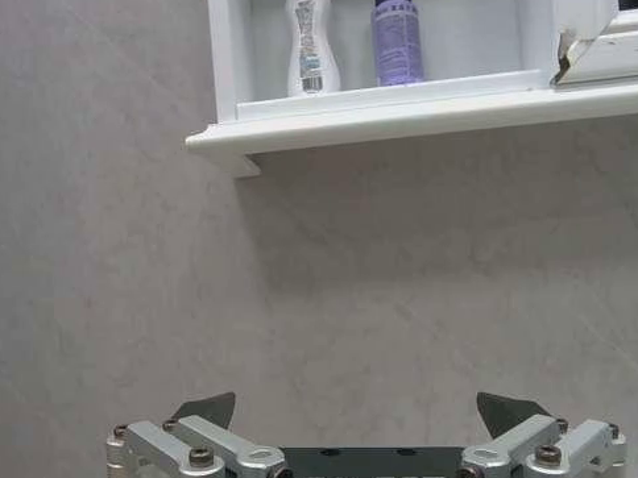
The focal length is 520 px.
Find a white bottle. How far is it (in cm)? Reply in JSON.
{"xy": [315, 75], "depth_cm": 47.2}
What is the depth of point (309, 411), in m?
0.546
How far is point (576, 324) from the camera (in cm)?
51.3
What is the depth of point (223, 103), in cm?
44.3
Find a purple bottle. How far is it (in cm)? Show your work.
Pixel: (394, 16)
Edges: (373, 30), (418, 26)
Apparent size = sqrt((418 - 373)**2 + (30 - 26)**2) = 45 px
True size ~ 4.1 cm
Distance from the camera = focal length * true size / apparent size = 520 * 4.1 / 45 = 47.4 cm
